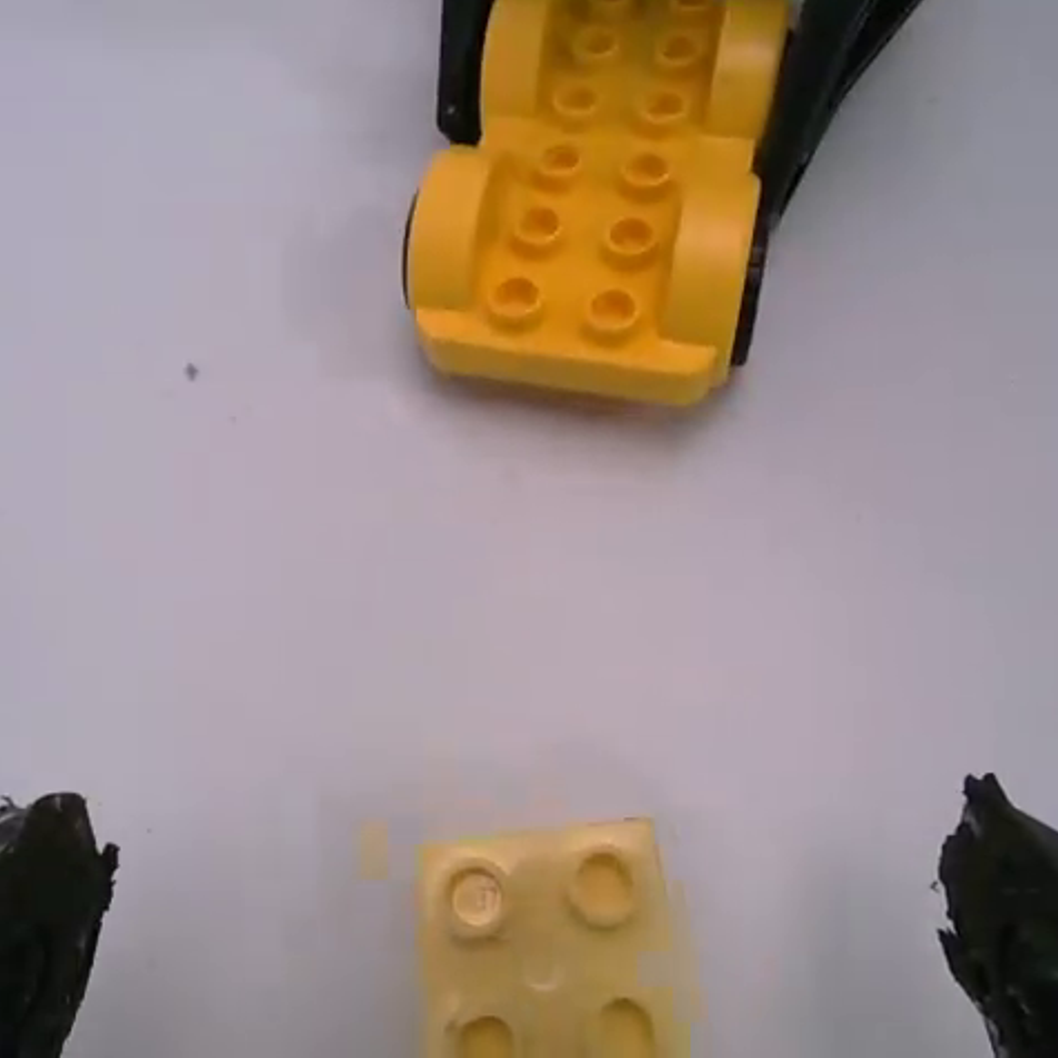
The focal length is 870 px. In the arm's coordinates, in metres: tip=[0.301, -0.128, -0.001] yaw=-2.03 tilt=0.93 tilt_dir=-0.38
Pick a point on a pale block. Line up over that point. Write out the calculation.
Pale block: pixel (537, 945)
Spot straight below the gripper: (534, 866)
Gap right in the image ≈ 0.000 m
Gap up in the image ≈ -0.009 m
Image right, in the arm's axes = (cos(yaw), sin(yaw)) = (cos(-2.03), sin(-2.03)) = (-0.443, -0.896)
Image up, in the arm's axes = (-sin(yaw), cos(yaw)) = (0.896, -0.443)
Move = gap right · image right + gap up · image up = 0.000 · (-0.443, -0.896) + (-0.009) · (0.896, -0.443) = (-0.008, 0.004) m
Goal = tip + move = (0.301, -0.128) + (-0.008, 0.004) = (0.293, -0.124) m
Distance to move = √((-0.008)² + 0.004²) = 0.009 m
Lined up already (within 0.02 m)? 0.009 < 0.02, so yes
